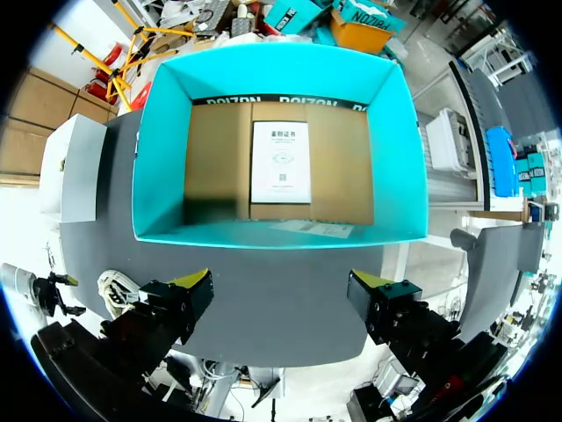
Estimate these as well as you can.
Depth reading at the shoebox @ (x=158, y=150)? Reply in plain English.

The depth is 0.240 m.

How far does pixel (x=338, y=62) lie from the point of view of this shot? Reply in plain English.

About 0.222 m from the camera.

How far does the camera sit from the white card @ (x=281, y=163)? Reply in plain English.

Close to 0.345 m.

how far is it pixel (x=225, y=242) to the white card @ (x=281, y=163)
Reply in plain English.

I'd say 0.206 m.

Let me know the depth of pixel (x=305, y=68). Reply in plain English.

Roughly 0.242 m.

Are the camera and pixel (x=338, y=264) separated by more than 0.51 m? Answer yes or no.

No

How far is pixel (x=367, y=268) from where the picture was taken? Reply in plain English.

Estimated at 0.352 m.

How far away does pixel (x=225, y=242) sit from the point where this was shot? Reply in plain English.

Its depth is about 0.191 m.

